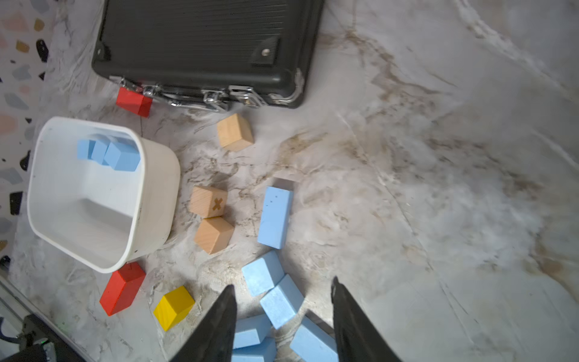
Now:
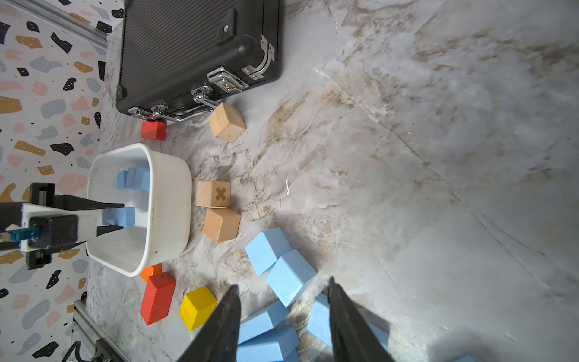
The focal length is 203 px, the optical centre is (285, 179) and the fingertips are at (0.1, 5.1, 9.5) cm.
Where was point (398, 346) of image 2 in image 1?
out of view
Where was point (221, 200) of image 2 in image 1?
[216, 210]
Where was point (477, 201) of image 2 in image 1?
[445, 273]
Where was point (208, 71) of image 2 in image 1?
[232, 83]
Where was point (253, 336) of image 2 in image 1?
[240, 347]
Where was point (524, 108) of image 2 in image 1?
[493, 216]
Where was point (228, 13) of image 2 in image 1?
[271, 37]
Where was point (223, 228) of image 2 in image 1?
[217, 242]
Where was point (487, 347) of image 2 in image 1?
out of view
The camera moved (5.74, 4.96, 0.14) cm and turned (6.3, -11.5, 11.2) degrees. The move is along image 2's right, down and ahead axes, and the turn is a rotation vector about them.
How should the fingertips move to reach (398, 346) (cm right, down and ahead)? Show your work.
In image 1: out of view, so can't triangulate
Depth ~ 15.6 cm
Right of the camera ~ 8.7 cm
Down from the camera ~ 11.9 cm
Offset = (right, down, depth) - fingertips = (8.7, 11.9, 15.6) - (0.1, 5.1, 9.5) = (8.6, 6.8, 6.1) cm
Would closing now pinch that exact spot? no
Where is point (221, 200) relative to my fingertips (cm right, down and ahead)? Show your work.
In image 1: (216, 210)
Lens distortion: small
Without the rotation = (216, 210) rotated by (-6.3, 11.5, -11.2) degrees = (267, 240)
Parallax in x = 267 - 221 = 46 px
Pixels from centre = 267 - 285 = -18 px
Depth = (focal length * move right - pixels from centre * move ahead) / parallax = (203 * 5.74 - (-18) * 0.14) / 46 = (1165.22 - (-2.52)) / 46 = 1167.74 / 46 = 25.4 cm
Right of the camera ~ -8.0 cm
Down from the camera ~ 2.4 cm
Offset = (right, down, depth) - fingertips = (-8.0, 2.4, 25.4) - (0.1, 5.1, 9.5) = (-8.1, -2.7, 15.9) cm
Would closing now pinch that exact spot? no
